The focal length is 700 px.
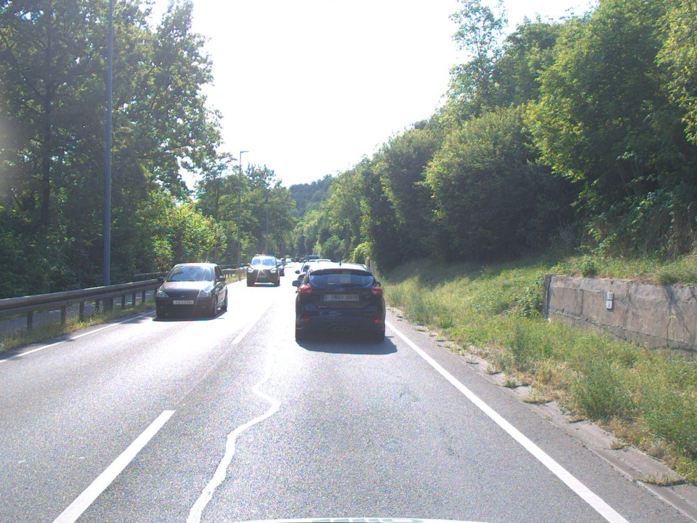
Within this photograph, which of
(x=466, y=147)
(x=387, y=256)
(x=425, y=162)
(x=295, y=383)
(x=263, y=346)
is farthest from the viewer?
(x=387, y=256)

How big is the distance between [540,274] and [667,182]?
14.0 feet

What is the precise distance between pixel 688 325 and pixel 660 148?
739 cm

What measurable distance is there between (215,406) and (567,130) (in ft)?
50.9

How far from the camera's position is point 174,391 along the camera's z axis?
820 centimetres

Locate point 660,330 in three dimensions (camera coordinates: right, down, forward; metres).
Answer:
(4.36, 0.92, 9.96)

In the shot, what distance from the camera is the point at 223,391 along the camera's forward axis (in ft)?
26.7

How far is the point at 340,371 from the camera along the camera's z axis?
9821mm

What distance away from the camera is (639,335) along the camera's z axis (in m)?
10.7

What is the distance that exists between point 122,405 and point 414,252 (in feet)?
119

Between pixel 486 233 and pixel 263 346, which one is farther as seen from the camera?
pixel 486 233

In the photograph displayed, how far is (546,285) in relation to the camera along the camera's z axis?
15.1m

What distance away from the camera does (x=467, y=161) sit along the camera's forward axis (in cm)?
2726

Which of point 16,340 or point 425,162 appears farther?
point 425,162

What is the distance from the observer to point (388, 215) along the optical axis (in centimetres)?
4547

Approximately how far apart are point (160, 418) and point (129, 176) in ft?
82.2

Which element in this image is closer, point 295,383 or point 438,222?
point 295,383

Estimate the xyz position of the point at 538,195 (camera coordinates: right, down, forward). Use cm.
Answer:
(645, -213, 2402)

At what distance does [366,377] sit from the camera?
369 inches

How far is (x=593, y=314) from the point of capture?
12.5 metres

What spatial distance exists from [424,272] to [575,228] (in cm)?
1308

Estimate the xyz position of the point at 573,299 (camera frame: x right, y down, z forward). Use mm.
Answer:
(4272, 692, 13502)

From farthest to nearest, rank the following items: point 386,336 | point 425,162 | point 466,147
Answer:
point 425,162, point 466,147, point 386,336
